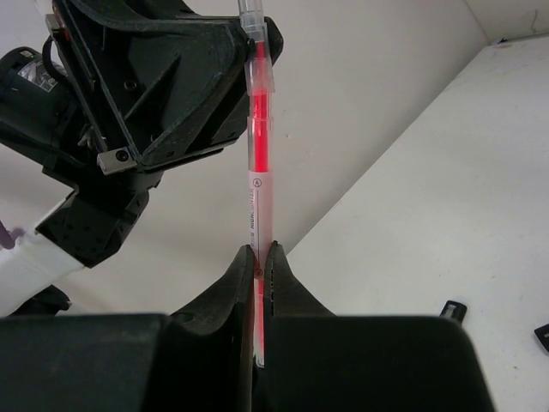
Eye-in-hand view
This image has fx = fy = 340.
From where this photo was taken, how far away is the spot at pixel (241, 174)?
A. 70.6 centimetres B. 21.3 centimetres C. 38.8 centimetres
A

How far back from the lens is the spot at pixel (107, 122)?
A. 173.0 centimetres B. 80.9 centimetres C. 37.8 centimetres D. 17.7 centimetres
D

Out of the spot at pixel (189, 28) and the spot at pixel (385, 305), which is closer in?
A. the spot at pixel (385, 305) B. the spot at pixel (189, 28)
B

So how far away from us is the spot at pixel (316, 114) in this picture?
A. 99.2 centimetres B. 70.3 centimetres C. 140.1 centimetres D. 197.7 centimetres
B

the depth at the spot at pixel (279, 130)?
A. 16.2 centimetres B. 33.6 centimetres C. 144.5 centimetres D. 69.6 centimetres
D

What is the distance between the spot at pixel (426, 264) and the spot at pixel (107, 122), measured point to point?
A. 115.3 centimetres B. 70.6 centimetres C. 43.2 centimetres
C

